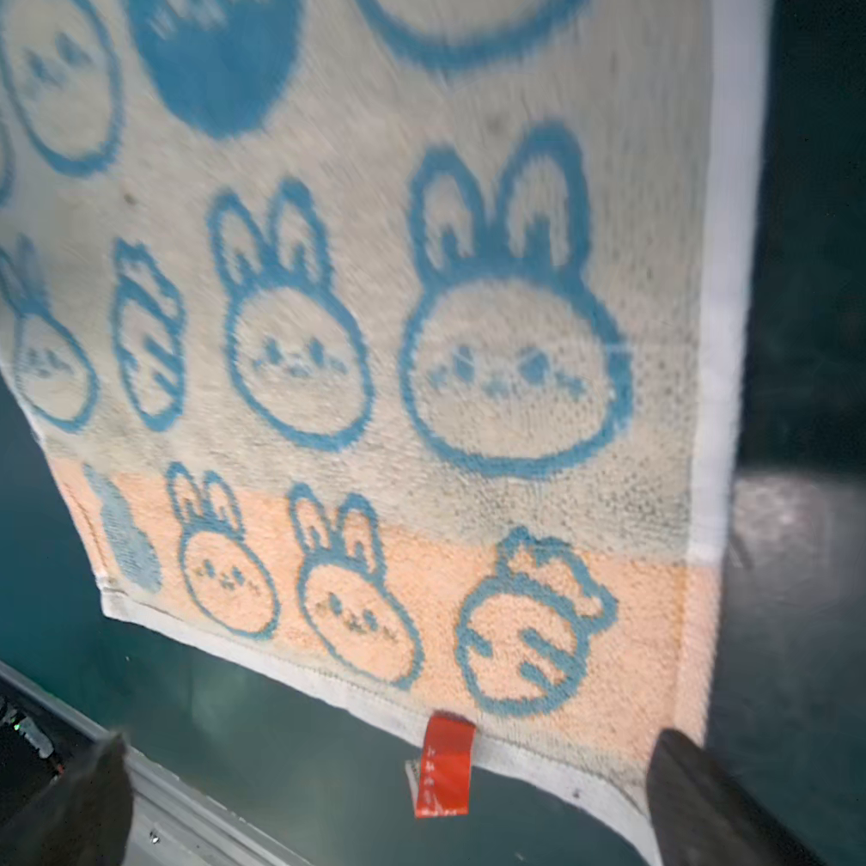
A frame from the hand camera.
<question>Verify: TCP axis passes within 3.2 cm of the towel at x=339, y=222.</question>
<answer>No.</answer>
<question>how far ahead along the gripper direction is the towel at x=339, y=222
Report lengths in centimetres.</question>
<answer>~7.8 cm.</answer>
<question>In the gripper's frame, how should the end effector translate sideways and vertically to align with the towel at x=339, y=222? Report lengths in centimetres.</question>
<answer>Left: 0.6 cm and up: 7.1 cm.</answer>
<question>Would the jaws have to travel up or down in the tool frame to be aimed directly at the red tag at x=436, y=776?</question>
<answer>Down.</answer>
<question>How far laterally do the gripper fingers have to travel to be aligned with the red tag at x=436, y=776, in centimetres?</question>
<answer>Right: 2.2 cm.</answer>
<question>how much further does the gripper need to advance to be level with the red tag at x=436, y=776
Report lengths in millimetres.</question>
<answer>~58 mm.</answer>
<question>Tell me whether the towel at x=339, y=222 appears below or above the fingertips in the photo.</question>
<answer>Above.</answer>
